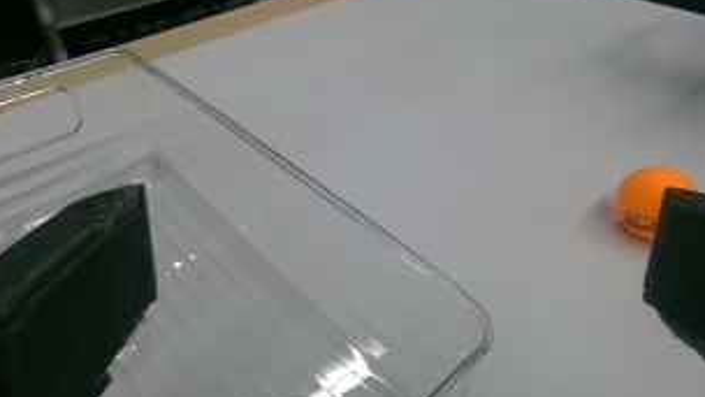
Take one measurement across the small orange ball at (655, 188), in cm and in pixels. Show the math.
Real size ≈ 3.9 cm
Opposite edges: (625, 224), (673, 168)
Size in the image = √((673 - 625)² + (224 - 168)²) = 74 px
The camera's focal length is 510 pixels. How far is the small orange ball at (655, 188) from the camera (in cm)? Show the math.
Distance = focal length · real size / size in the image = 510 · 3.9 / 74 = 26.9 cm
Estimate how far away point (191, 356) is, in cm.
22.4
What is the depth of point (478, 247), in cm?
28.0
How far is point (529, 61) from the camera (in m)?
0.455
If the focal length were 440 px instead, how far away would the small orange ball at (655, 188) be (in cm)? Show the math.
Distance = focal length · real size / size in the image = 440 · 3.9 / 74 = 23.2 cm
